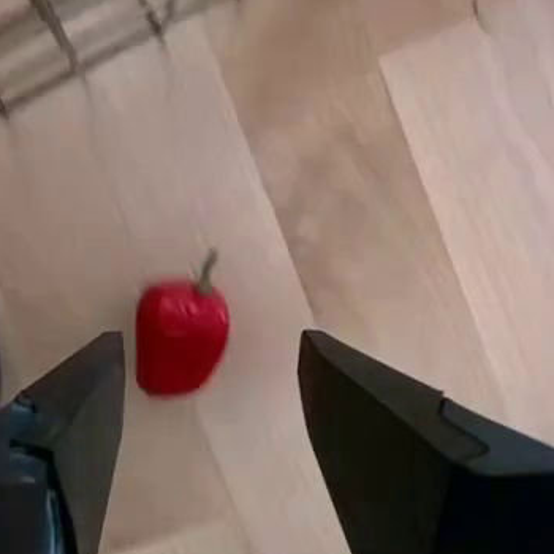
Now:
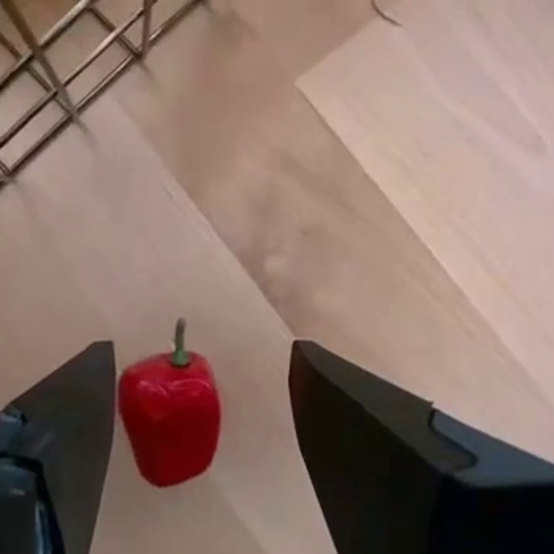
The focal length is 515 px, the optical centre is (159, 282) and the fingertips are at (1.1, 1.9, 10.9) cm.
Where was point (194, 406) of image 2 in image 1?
[205, 333]
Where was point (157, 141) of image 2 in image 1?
[230, 75]
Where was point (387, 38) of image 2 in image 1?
[474, 42]
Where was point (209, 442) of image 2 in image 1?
[209, 366]
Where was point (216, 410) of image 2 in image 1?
[223, 341]
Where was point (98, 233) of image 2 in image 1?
[150, 149]
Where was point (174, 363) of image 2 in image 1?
[197, 291]
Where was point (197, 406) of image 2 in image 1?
[208, 333]
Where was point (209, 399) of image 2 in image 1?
[220, 331]
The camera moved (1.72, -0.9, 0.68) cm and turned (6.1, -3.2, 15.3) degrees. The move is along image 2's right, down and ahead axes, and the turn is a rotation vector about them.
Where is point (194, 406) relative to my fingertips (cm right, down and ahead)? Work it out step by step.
Same point in image 1: (205, 333)
Lens distortion: small
Corrected for the turn = (205, 333) rotated by (-6.1, 3.2, -15.3) degrees = (254, 371)
Disparity in x = 254 - 194 = 60 px
Pixels from centre = 254 - 159 = 95 px
Depth = (focal length × move right - pixels from centre × move ahead) / disparity = (515 × 1.72 - 95 × 0.68) / 60 = (885.8 - 64.6) / 60 = 821.2 / 60 = 13.7 cm
Right of the camera = (x - centre x) × depth / focal length = (194 - 159) × 13.7 / 515 = 0.9 cm
Down from the camera = (y - centre y) × depth / focal length = (406 - 282) × 13.7 / 515 = 3.3 cm
From the fingertips = (right, down, depth) - fingertips = (0.9, 3.3, 13.7) - (1.1, 1.9, 10.9) = (-0.2, 1.4, 2.8) cm
Would the fingertips close on that exact spot? no
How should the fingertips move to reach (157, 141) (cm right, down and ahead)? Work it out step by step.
Same point in image 1: (230, 75)
Lens distortion: small
Corrected for the turn = (230, 75) rotated by (-6.1, 3.2, -15.3) degrees = (208, 120)
Disparity in x = 208 - 157 = 51 px
Pixels from centre = 208 - 159 = 49 px
Depth = (focal length × move right - pixels from centre × move ahead) / disparity = (515 × 1.72 - 49 × 0.68) / 51 = (885.8 - 33.32) / 51 = 852.48 / 51 = 16.7 cm
Right of the camera = (x - centre x) × depth / focal length = (157 - 159) × 16.7 / 515 = -0.1 cm
Down from the camera = (y - centre y) × depth / focal length = (141 - 282) × 16.7 / 515 = -4.6 cm
From the fingertips = (right, down, depth) - fingertips = (-0.1, -4.6, 16.7) - (1.1, 1.9, 10.9) = (-1.2, -6.5, 5.8) cm
Would the fingertips close on that exact spot? no
